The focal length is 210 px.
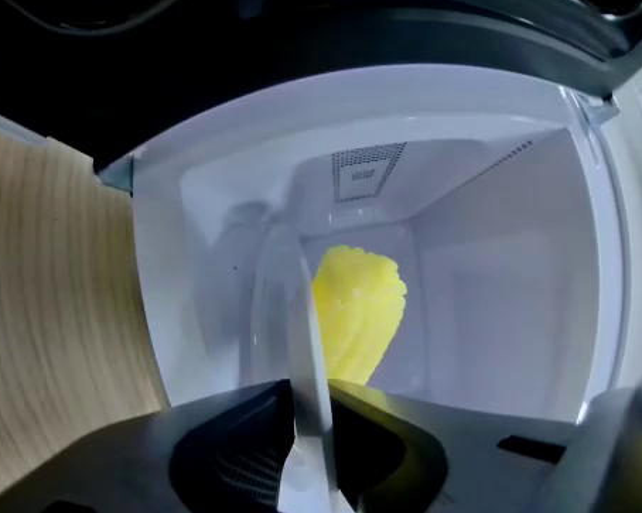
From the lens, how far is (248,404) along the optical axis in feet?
0.222

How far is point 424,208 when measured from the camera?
0.818 feet

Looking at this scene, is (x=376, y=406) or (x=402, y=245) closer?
(x=376, y=406)

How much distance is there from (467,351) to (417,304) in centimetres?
9.8

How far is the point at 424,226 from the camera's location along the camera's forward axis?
258mm

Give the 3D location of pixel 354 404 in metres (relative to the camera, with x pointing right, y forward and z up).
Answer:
(0.014, 0.071, -0.057)

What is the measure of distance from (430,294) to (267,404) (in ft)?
0.843

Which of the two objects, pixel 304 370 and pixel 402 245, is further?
pixel 402 245

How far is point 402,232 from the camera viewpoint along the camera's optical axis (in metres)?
0.290

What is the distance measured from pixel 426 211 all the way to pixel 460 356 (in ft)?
0.582

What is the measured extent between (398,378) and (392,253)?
0.190 metres

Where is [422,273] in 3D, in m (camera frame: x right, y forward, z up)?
(0.138, 0.280, -0.022)

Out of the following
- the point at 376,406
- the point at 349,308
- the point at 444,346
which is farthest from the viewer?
the point at 444,346

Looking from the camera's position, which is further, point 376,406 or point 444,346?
point 444,346

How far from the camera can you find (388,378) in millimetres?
292

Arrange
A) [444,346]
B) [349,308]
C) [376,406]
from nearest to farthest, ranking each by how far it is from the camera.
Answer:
[376,406], [349,308], [444,346]

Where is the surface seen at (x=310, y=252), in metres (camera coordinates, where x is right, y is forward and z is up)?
(-0.014, 0.287, 0.006)

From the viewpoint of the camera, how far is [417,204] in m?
0.241

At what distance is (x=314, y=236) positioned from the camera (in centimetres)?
28.2

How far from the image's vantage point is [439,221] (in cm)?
22.8

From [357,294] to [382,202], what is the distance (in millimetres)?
164

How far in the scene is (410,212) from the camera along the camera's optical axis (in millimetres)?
268

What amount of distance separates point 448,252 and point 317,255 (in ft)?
0.524
